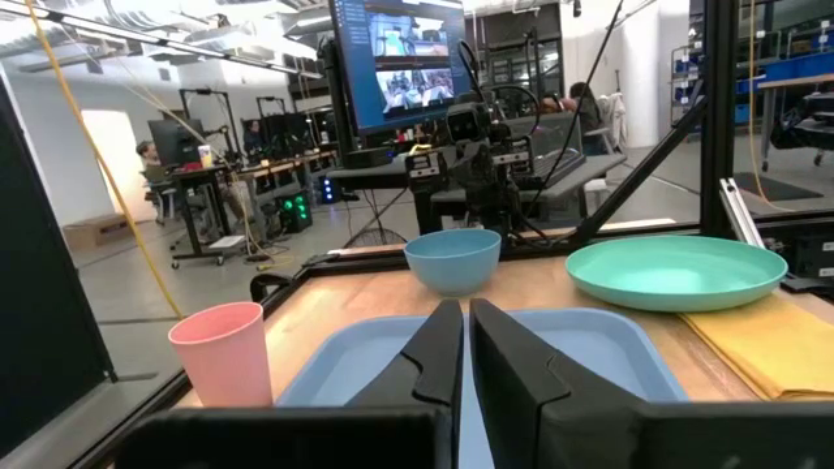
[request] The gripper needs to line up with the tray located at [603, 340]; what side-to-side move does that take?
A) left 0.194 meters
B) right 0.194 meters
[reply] B
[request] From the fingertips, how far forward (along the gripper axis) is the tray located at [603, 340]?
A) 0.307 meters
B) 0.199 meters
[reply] A
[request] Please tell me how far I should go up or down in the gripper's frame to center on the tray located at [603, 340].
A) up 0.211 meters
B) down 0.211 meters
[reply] B
